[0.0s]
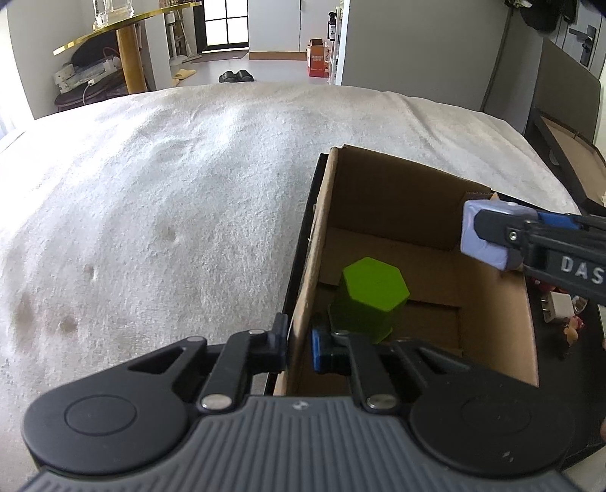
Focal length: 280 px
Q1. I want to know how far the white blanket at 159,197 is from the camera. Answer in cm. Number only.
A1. 31.2

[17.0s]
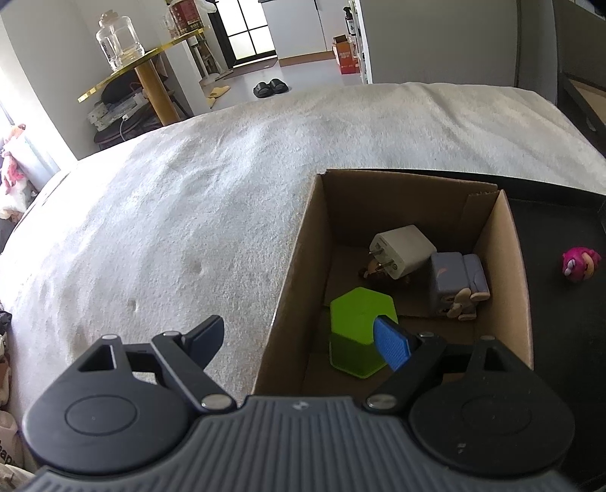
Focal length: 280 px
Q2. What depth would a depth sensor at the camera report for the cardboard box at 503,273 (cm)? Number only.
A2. 15.4

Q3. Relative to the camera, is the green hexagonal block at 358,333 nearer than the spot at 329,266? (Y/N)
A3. Y

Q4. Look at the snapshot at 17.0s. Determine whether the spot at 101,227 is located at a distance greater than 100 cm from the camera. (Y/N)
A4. N

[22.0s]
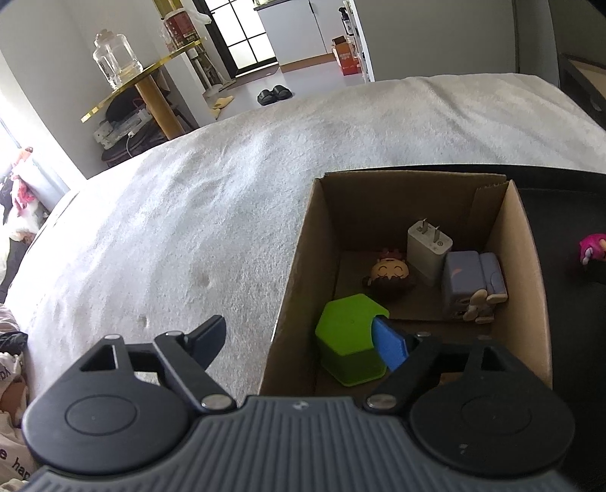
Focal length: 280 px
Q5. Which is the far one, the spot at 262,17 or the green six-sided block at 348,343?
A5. spot at 262,17

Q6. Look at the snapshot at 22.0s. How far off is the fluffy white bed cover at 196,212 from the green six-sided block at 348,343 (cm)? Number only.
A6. 33.7

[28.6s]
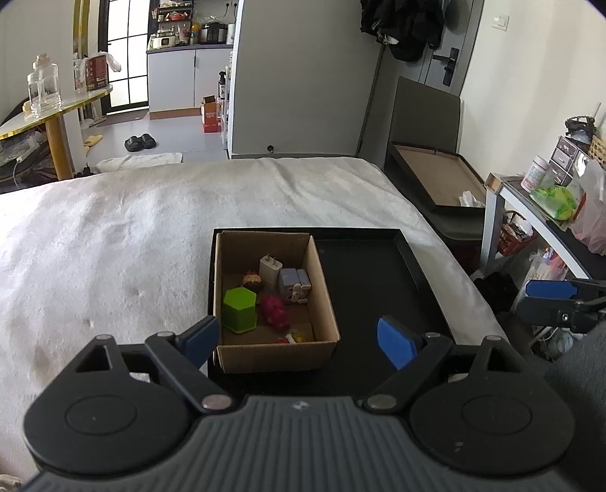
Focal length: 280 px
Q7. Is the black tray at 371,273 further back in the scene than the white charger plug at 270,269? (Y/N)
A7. Y

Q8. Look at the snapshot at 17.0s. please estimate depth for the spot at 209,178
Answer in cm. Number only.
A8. 44.0

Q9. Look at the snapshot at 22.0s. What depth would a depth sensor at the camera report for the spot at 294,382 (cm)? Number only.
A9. 15.6

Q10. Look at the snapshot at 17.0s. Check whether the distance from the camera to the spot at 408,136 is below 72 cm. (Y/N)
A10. Y

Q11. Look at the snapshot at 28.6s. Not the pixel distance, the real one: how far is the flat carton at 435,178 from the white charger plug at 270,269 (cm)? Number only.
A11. 75.2

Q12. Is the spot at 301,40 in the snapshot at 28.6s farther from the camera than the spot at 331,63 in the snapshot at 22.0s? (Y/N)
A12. N

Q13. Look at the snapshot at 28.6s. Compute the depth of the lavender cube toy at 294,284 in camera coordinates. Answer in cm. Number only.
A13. 42.3

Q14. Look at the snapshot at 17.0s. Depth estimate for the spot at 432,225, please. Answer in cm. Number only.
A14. 21.7

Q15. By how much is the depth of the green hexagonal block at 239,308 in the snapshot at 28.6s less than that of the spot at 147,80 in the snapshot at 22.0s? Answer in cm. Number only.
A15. 39.5

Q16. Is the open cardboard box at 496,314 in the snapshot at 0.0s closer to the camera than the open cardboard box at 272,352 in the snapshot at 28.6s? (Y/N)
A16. Y

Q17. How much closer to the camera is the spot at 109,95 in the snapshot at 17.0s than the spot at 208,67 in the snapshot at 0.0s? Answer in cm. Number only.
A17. 90.8

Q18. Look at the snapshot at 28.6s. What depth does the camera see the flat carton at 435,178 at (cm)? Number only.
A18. 89.0

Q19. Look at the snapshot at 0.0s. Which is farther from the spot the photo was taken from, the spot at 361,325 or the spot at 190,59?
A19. spot at 190,59

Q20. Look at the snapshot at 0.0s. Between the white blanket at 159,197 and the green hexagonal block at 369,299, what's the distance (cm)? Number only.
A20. 27.6

